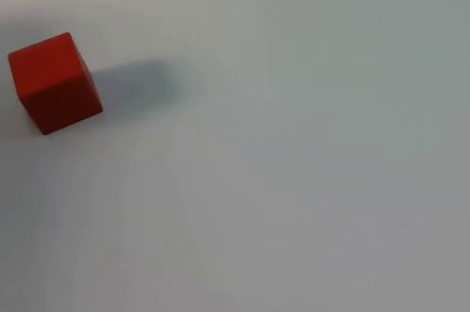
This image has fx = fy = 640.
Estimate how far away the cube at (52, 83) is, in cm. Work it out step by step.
Physical size ≈ 6.8 cm
Endpoints: (37, 43), (69, 124)
Size in pixels = √((69 − 37)² + (124 − 43)²) = 87 px
Depth = focal length × physical size ÷ size in pixels = 640 × 6.8 ÷ 87 = 50.0 cm
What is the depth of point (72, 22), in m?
0.594
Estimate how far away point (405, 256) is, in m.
0.419
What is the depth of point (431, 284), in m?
0.405
